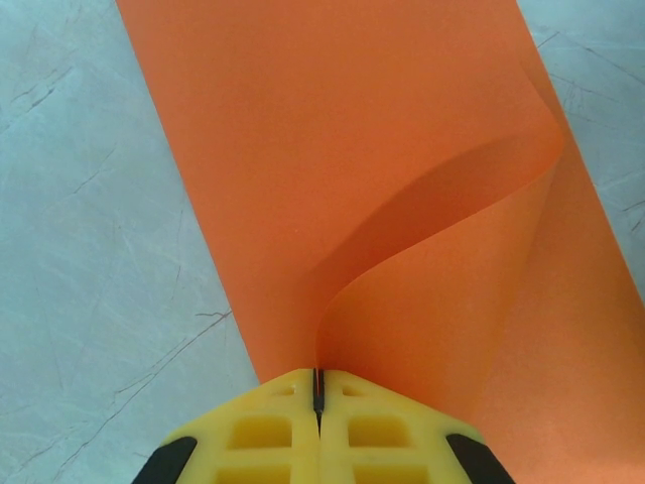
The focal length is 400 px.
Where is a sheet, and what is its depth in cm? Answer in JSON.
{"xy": [332, 151], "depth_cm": 10.2}
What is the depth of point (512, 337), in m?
0.097
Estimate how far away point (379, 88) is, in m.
0.101
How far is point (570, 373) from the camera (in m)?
0.095
